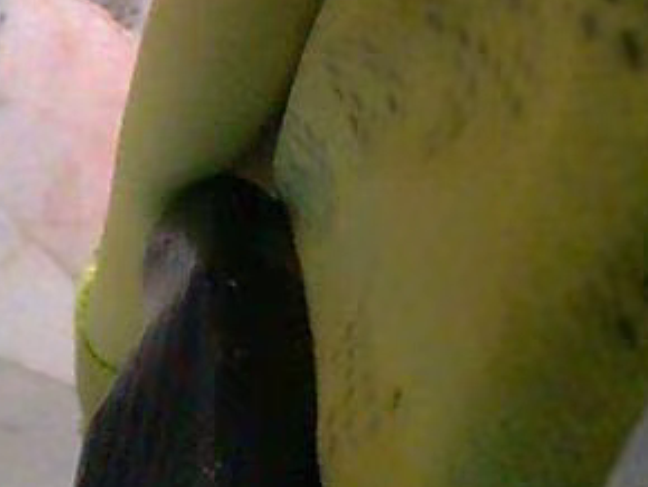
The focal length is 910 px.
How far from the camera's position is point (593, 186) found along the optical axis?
59 millimetres

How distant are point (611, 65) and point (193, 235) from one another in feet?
0.122

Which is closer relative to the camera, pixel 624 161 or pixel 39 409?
pixel 624 161

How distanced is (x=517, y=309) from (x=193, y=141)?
0.036 metres

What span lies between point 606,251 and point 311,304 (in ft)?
0.068

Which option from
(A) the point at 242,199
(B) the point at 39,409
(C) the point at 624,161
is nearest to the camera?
(C) the point at 624,161

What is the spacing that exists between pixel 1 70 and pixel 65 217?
162 millimetres

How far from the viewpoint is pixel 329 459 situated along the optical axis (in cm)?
6.3

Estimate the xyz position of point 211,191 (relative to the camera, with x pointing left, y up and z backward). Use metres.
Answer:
(0.011, 0.005, -0.085)

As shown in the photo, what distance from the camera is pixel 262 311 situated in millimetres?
67

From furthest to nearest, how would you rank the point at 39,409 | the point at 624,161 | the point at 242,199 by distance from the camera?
the point at 39,409 → the point at 242,199 → the point at 624,161

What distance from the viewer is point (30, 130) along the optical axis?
30.87 inches

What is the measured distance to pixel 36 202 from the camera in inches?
30.22

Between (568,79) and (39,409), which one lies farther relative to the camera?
(39,409)

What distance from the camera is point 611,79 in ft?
0.187

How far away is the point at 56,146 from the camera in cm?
78.0

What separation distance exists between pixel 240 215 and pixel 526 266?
27 millimetres

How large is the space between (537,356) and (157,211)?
0.045 meters

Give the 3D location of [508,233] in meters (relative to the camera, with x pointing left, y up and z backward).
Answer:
(-0.012, 0.001, -0.062)

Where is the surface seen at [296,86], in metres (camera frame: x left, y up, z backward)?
(0.002, 0.013, -0.074)

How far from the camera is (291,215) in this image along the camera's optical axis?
0.251ft

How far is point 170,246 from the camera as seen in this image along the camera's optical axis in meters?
0.083
